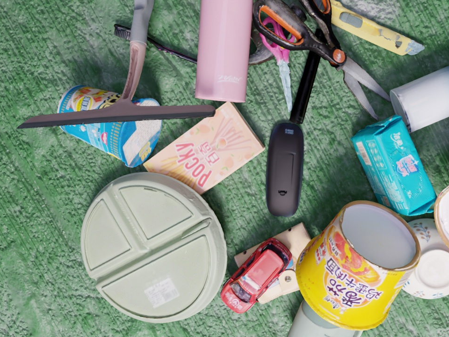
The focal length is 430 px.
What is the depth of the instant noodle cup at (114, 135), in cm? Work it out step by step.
Edges: (57, 111), (161, 130)
True span parallel to the image plane ≈ 14.4 cm
Span in the image = √((161 - 57)² + (130 - 111)²) = 106 px
Distance = focal length · true span / span in the image = 430 · 14.4 / 106 = 58.4 cm
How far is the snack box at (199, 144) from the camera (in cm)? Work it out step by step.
Edges: (148, 171), (237, 107)
True span parallel to the image plane ≈ 15.6 cm
Span in the image = √((237 - 148)² + (171 - 107)²) = 110 px
Distance = focal length · true span / span in the image = 430 · 15.6 / 110 = 61.0 cm
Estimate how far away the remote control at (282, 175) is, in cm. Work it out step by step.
Edges: (287, 122), (281, 216)
True span parallel to the image plane ≈ 13.4 cm
Span in the image = √((287 - 281)² + (216 - 122)²) = 94 px
Distance = focal length · true span / span in the image = 430 · 13.4 / 94 = 61.3 cm
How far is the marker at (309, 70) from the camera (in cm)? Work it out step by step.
Edges: (321, 30), (295, 123)
True span parallel to the image plane ≈ 13.3 cm
Span in the image = √((321 - 295)² + (123 - 30)²) = 97 px
Distance = focal length · true span / span in the image = 430 · 13.3 / 97 = 59.0 cm
